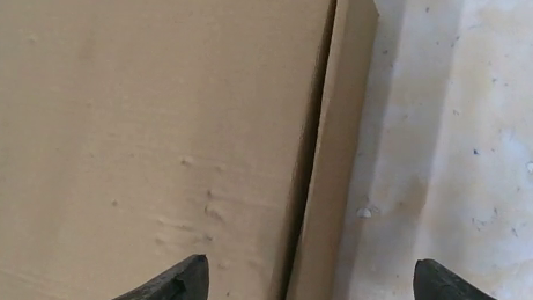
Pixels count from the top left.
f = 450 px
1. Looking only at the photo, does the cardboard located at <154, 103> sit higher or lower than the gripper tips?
Higher.
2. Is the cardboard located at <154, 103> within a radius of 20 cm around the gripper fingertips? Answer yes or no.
Yes.
